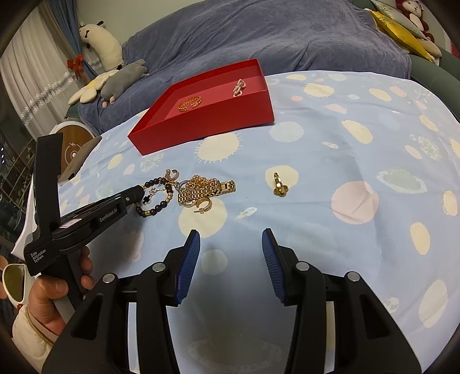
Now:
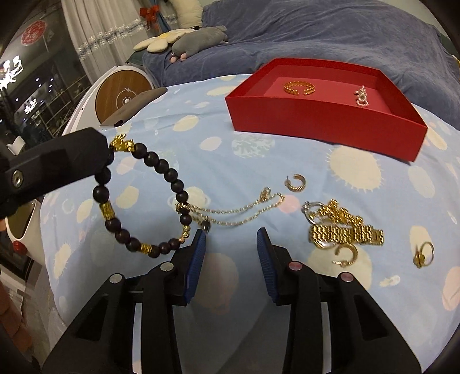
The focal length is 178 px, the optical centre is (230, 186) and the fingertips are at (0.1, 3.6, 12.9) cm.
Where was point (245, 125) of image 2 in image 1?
[147, 149]
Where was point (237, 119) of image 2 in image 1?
[141, 147]
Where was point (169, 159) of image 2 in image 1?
[107, 189]
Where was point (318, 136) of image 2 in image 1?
[199, 135]
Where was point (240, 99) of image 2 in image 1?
[139, 132]
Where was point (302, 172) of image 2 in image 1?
[178, 166]
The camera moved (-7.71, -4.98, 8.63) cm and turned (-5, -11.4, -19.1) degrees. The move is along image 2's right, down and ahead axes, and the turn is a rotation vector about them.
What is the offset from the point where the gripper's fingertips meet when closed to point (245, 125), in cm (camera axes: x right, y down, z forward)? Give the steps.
In image 1: (147, 149)
Lens distortion: too large to triangulate
Depth ≈ 21.2 cm
Right of the camera ≈ 2.0 cm
Down from the camera ≈ -7.7 cm
Offset = (right, down, depth) - fingertips = (2.0, -7.7, 21.2) - (0.1, 3.6, 12.9) = (1.9, -11.3, 8.3) cm
Between the fingers? no
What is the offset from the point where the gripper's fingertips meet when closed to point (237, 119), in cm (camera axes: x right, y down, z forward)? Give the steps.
In image 1: (141, 147)
Lens distortion: too large to triangulate
Depth ≈ 21.1 cm
Right of the camera ≈ 0.9 cm
Down from the camera ≈ -8.4 cm
Offset = (right, down, depth) - fingertips = (0.9, -8.4, 21.1) - (0.1, 3.6, 12.9) = (0.8, -12.0, 8.2) cm
Between the fingers? no
